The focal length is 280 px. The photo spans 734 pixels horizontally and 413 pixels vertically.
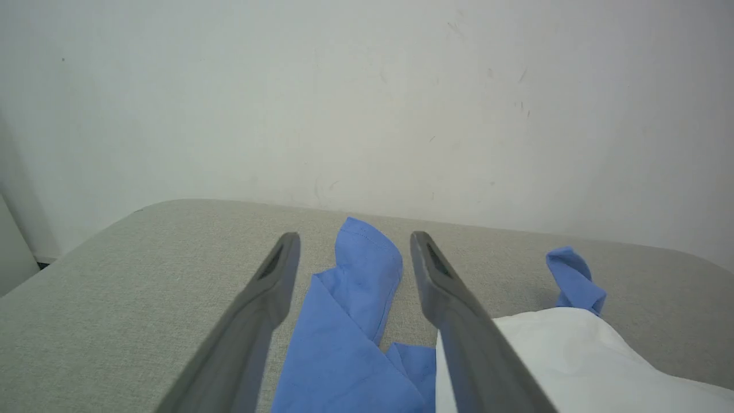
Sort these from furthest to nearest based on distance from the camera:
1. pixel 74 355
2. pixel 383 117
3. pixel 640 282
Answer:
1. pixel 383 117
2. pixel 640 282
3. pixel 74 355

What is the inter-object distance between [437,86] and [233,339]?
1.848ft

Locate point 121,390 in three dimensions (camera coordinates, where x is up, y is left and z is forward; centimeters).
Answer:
(-13.9, 17.8, 19.5)

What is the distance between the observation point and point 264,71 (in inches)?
21.12

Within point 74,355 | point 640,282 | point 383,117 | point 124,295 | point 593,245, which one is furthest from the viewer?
point 383,117

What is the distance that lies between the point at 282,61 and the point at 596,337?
0.594 metres

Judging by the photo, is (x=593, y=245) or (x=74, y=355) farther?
(x=593, y=245)

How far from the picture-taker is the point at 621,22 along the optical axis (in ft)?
1.558

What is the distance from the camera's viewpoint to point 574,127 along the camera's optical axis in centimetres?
56.2

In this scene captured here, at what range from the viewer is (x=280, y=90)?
0.551 meters

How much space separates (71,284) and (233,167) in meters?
0.381

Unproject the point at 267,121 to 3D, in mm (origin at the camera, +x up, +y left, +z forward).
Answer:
(163, 201, 579)

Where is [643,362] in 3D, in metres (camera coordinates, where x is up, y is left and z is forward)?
(-0.124, -0.214, 0.203)

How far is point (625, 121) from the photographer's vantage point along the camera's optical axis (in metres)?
0.552

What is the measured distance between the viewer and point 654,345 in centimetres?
26.2

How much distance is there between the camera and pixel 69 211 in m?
0.687

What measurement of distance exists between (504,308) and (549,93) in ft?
1.497

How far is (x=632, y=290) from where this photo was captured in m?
0.339

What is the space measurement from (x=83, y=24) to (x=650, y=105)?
1121 mm

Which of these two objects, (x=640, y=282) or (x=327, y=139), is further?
(x=327, y=139)

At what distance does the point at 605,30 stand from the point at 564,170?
0.273 m

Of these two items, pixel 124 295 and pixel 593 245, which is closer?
pixel 124 295

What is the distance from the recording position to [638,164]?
0.593 meters
